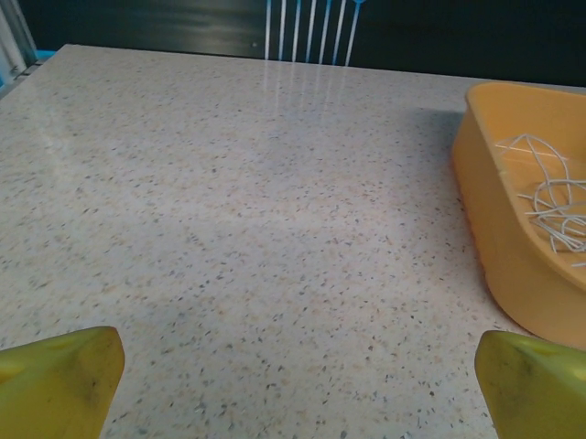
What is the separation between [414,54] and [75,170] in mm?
438

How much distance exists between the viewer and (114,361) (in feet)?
0.305

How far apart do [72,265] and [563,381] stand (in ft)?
0.808

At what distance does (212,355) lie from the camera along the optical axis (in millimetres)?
192

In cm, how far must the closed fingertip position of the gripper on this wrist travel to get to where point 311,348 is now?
11.4

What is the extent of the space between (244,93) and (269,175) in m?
0.147

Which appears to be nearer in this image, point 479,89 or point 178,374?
point 178,374

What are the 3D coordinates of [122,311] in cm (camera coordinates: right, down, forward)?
(-9.9, 5.3, 20.5)

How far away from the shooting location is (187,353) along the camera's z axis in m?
0.191

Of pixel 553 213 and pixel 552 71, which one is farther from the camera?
pixel 552 71

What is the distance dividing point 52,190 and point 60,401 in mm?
244

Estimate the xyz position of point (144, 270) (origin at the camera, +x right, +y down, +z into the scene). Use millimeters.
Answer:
(-95, 33, 226)

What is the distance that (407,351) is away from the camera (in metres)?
0.204

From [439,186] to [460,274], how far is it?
9.9cm

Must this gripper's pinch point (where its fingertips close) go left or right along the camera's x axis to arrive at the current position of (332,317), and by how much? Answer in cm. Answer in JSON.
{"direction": "right", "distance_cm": 2.3}

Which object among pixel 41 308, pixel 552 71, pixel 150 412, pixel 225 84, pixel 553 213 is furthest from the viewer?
pixel 552 71

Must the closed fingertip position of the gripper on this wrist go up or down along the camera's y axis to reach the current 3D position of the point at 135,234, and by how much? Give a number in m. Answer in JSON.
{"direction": "up", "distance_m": 0.023}

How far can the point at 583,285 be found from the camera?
0.168m

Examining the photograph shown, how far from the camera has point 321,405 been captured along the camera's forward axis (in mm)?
179

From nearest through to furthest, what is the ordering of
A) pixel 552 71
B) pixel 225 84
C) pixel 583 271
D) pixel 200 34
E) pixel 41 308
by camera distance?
1. pixel 41 308
2. pixel 583 271
3. pixel 225 84
4. pixel 200 34
5. pixel 552 71

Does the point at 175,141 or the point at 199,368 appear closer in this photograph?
the point at 199,368

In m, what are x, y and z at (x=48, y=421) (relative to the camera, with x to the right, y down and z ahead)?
(-0.048, 0.040, 0.070)

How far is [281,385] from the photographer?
0.184m

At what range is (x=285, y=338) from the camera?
203 mm

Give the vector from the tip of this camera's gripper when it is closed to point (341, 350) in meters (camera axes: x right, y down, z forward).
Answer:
(0.026, 0.040, 0.107)

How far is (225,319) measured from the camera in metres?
0.207

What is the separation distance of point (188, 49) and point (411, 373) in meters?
0.460
